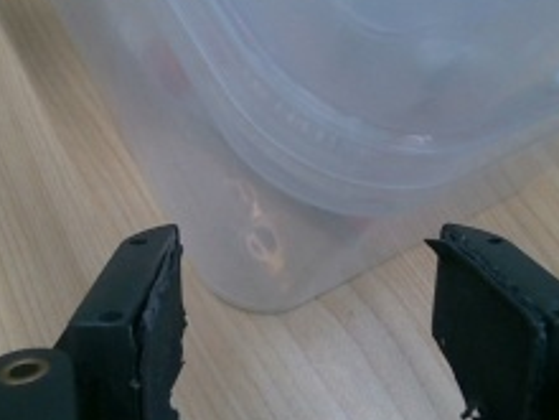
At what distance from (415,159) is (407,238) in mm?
100

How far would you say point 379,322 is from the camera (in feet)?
0.683

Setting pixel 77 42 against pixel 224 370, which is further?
pixel 77 42

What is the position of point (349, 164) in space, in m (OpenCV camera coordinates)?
(0.014, -0.009, 0.116)

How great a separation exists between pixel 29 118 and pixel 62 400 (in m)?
0.174

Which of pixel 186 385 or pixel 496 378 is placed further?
pixel 186 385

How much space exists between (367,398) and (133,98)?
0.147 metres

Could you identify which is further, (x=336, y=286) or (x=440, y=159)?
(x=336, y=286)

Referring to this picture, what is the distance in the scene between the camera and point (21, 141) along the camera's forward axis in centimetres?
20.4

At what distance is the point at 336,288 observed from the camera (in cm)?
21.0

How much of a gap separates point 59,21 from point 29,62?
0.084 ft

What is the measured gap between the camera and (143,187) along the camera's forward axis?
20.8cm

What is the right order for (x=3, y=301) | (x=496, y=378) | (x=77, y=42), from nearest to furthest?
(x=496, y=378) → (x=3, y=301) → (x=77, y=42)

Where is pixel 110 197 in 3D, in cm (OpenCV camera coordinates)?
(-6.3, -0.5, 20.3)

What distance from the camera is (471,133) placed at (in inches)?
5.11

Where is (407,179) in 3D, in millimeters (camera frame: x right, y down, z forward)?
(28, -7, 122)

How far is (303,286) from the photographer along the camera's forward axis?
7.99 inches

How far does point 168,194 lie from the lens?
210mm

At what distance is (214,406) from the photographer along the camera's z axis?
0.178m

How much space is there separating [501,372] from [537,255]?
180 millimetres

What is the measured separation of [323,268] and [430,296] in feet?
0.159

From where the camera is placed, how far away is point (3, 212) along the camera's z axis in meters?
0.189

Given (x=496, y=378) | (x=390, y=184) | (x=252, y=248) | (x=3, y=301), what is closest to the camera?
(x=496, y=378)
